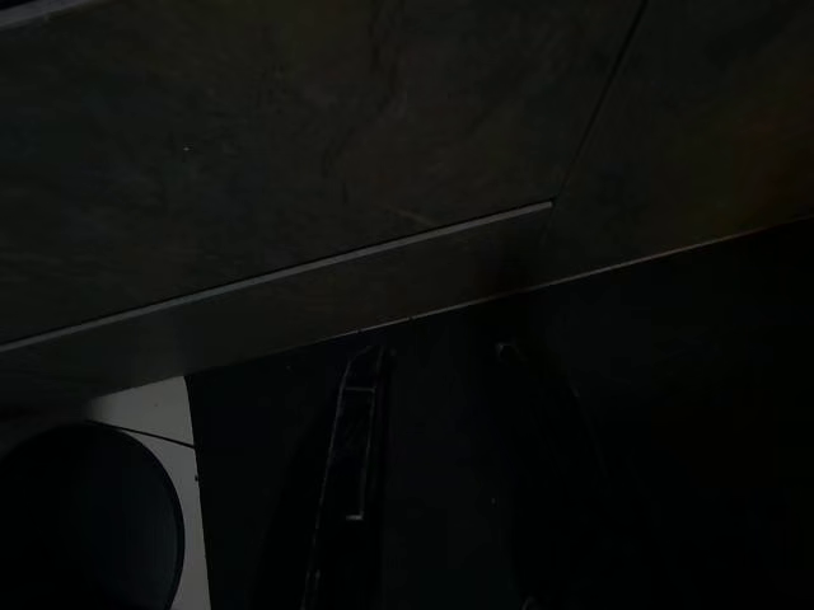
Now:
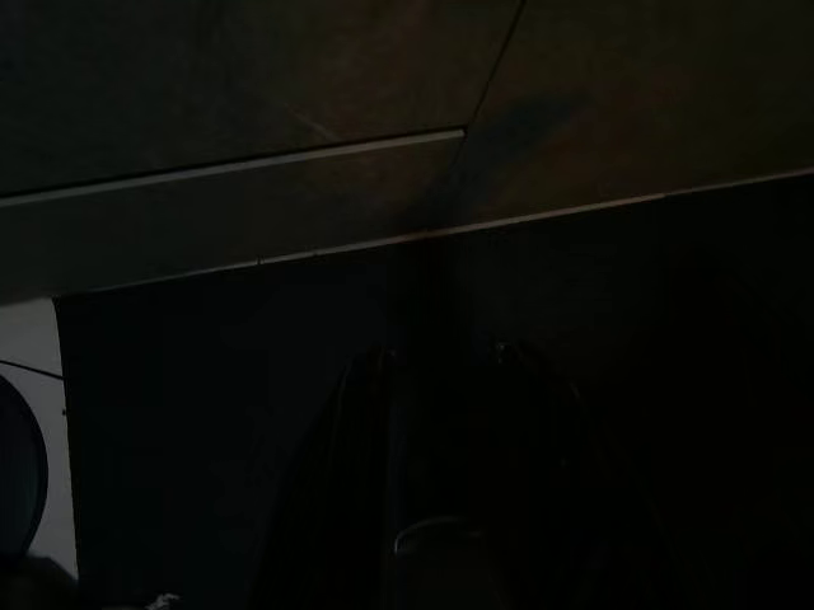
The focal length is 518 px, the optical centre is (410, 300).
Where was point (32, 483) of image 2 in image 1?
[173, 545]
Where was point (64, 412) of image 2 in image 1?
[196, 478]
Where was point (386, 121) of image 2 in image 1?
[478, 205]
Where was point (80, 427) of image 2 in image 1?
[210, 492]
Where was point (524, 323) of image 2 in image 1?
[625, 372]
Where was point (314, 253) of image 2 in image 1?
[411, 318]
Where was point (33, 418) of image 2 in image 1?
[171, 485]
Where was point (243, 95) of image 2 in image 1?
[355, 203]
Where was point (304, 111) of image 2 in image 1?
[406, 207]
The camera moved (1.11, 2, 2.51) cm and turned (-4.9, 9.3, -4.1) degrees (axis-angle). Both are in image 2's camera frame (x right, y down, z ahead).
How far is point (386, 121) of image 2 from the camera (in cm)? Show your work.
In image 1: (478, 205)
Lens distortion: small
With the camera's turn undone = (478, 205) rotated by (4.9, -9.3, 4.1) degrees = (402, 162)
Disparity in y = 162 - 121 = 41 px
Pixels from centre = 162 - 300 = -138 px
Depth = (focal length × move down - pixels from centre × move ahead) / disparity = (518 × 2 - (-138) × 2.51) / 41 = (1036 - (-346.38)) / 41 = 1382.38 / 41 = 33.7 cm
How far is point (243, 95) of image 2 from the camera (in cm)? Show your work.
In image 1: (355, 203)
Lens distortion: small
With the camera's turn undone = (355, 203) rotated by (4.9, -9.3, 4.1) degrees = (275, 145)
Disparity in y = 145 - 95 = 50 px
Pixels from centre = 145 - 300 = -155 px
Depth = (focal length × move down - pixels from centre × move ahead) / disparity = (518 × 2 - (-155) × 2.51) / 50 = (1036 - (-389.05)) / 50 = 1425.05 / 50 = 28.5 cm
